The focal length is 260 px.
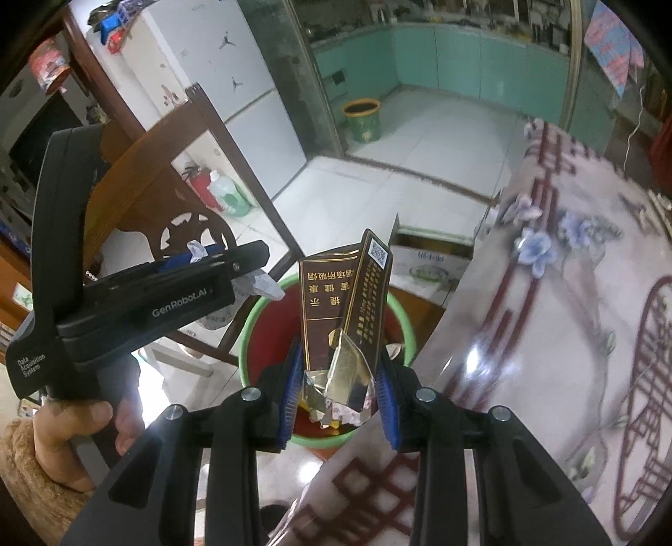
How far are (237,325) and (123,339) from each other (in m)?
0.553

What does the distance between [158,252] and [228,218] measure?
1.313m

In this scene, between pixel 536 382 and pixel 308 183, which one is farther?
pixel 308 183

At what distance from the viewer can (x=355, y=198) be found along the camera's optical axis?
1.373 m

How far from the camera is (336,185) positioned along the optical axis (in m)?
1.465

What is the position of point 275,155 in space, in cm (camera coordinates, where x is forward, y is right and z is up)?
(140.8, -37.2, 77.6)

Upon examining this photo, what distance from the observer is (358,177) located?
1.456 m

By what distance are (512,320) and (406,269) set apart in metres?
0.825

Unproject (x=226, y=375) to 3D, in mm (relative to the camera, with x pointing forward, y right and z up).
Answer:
(1068, -514, -428)

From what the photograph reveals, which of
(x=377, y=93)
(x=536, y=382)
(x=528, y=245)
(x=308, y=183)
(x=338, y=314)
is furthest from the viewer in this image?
(x=377, y=93)

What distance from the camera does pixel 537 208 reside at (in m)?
0.253

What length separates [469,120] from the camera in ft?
5.045

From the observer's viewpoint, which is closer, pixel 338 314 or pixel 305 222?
pixel 338 314

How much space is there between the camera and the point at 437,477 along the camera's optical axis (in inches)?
1.76

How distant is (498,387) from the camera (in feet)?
0.606

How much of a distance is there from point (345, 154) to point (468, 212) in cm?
90.0

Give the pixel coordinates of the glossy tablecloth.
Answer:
(567,336)

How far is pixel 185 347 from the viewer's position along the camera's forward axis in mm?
502
